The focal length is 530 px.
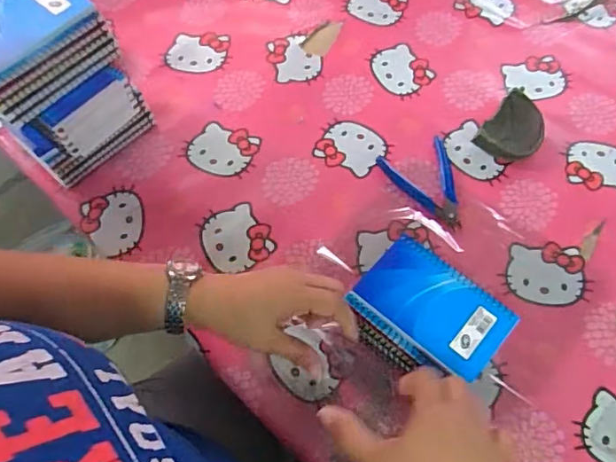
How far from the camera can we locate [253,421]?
1.971 feet

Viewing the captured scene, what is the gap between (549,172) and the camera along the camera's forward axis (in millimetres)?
600

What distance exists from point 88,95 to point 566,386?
1.793 feet

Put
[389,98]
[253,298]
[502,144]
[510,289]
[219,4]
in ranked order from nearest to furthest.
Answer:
[253,298] < [510,289] < [502,144] < [389,98] < [219,4]

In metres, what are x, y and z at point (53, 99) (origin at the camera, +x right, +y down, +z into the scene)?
(-0.248, -0.128, 0.524)

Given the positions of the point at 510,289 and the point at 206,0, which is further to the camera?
the point at 206,0

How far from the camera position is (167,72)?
2.292 feet

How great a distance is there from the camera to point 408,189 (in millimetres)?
600

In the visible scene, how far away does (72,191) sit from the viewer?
2.009 ft

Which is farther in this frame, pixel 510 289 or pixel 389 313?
pixel 510 289

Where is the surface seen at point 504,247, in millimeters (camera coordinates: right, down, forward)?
(213, 18, 561)

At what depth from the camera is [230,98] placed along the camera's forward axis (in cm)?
67.4

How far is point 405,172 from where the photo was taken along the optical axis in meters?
0.61

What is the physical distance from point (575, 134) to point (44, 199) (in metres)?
1.01

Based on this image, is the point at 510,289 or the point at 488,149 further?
the point at 488,149

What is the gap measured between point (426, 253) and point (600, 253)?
20.6cm

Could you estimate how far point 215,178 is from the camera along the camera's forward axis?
0.62m

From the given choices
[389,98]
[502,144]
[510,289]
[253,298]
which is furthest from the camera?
[389,98]

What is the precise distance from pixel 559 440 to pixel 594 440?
30 mm

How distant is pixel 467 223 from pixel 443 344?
0.17 meters

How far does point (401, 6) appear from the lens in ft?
2.43

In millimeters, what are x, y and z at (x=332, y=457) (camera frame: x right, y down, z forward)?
(22, 200, 465)

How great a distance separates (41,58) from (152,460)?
396 millimetres
